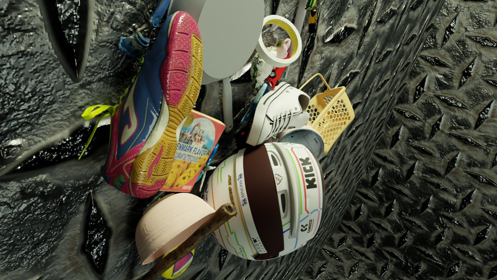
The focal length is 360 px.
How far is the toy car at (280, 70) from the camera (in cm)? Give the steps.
Endpoints: (289, 53), (269, 86)
Real span ≈ 8.2 cm
Apparent span = √((289 − 269)² + (86 − 53)²) = 39 px
Depth = focal length × real span / apparent span = 360 × 8.2 / 39 = 75.7 cm
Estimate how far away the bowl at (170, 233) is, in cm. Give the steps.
Endpoints: (140, 262), (210, 205)
Real span ≈ 16.0 cm
Apparent span = √((210 − 140)² + (262 − 205)²) = 90 px
Depth = focal length × real span / apparent span = 360 × 16.0 / 90 = 64.0 cm
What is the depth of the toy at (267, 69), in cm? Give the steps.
Endpoints: (289, 38), (253, 87)
Real span ≈ 11.8 cm
Apparent span = √((289 − 253)² + (87 − 38)²) = 61 px
Depth = focal length × real span / apparent span = 360 × 11.8 / 61 = 69.6 cm
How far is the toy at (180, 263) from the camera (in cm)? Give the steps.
Endpoints: (163, 256), (193, 256)
Real span ≈ 6.7 cm
Apparent span = 193 − 163 = 30 px
Depth = focal length × real span / apparent span = 360 × 6.7 / 30 = 80.4 cm
